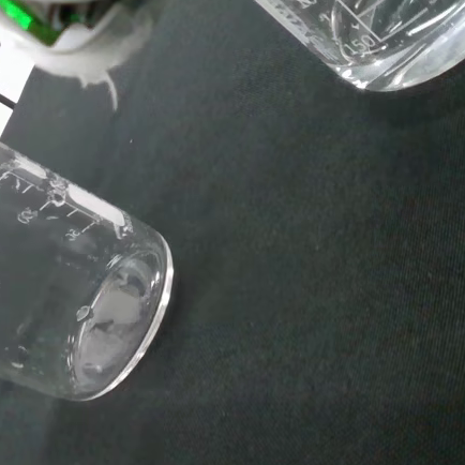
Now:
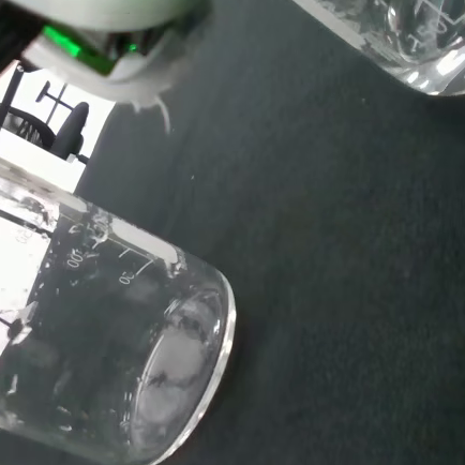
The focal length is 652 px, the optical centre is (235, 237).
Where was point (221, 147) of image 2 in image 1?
[158, 115]
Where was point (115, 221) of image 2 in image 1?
[70, 186]
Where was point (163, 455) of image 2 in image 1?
[106, 389]
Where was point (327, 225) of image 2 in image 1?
[255, 200]
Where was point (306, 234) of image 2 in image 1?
[237, 206]
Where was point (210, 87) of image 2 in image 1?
[147, 53]
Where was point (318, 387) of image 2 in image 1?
[243, 332]
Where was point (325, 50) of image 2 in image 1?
[258, 40]
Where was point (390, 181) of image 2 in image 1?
[308, 169]
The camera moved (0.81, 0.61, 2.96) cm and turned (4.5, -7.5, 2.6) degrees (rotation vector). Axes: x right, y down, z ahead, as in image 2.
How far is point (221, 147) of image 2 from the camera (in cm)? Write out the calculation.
In image 1: (158, 115)
Lens distortion: small
Corrected for the turn = (158, 115) rotated by (-4.5, 7.5, -2.6) degrees = (240, 170)
Disparity in y = 170 - 147 = 23 px
Pixels from centre = 170 - 237 = -67 px
Depth = (focal length · move down - pixels from centre · move ahead) / disparity = (652 · 0.61 - (-67) · 2.96) / 23 = (397.72 - (-198.32)) / 23 = 596.04 / 23 = 25.9 cm
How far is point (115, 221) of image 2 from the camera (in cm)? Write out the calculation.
In image 1: (70, 186)
Lens distortion: small
Corrected for the turn = (70, 186) rotated by (-4.5, 7.5, -2.6) degrees = (158, 243)
Disparity in x = 158 - 115 = 43 px
Pixels from centre = 158 - 235 = -77 px
Depth = (focal length · move right - pixels from centre · move ahead) / disparity = (652 · 0.81 - (-77) · 2.96) / 43 = (528.12 - (-227.92)) / 43 = 756.04 / 43 = 17.6 cm
